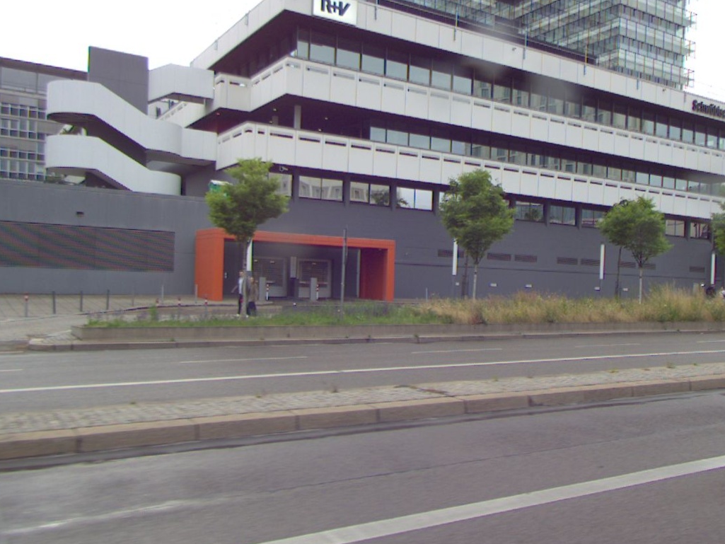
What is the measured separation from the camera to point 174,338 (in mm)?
18228

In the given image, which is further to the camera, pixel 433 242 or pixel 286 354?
pixel 433 242

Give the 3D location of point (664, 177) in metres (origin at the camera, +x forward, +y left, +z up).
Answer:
(69.14, -30.36, 9.17)

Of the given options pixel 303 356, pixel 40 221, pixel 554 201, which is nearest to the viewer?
pixel 303 356

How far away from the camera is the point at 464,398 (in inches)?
337

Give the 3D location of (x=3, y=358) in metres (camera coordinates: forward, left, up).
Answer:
(14.43, 7.30, -1.70)

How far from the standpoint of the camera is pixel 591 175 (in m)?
55.0

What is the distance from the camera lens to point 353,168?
144ft

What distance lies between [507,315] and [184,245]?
71.6 ft

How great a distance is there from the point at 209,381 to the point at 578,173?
48.4 m

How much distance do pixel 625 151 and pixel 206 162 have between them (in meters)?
32.9

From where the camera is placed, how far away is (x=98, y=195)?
37.9 metres

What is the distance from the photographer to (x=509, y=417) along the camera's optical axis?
8.14 metres

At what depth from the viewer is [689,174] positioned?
66.9 metres

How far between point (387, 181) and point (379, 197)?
4.94 m

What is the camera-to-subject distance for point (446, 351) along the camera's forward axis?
1664cm

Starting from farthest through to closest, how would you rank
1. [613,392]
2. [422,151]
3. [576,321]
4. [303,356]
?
1. [422,151]
2. [576,321]
3. [303,356]
4. [613,392]

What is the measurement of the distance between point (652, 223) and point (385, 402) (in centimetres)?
2700

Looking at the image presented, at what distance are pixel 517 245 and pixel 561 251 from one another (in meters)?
4.77

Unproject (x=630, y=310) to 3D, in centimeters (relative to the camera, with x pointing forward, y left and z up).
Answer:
(2856, -1116, -155)

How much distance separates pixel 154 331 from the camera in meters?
18.6

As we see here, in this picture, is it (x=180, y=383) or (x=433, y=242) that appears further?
(x=433, y=242)

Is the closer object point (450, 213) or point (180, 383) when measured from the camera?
point (180, 383)
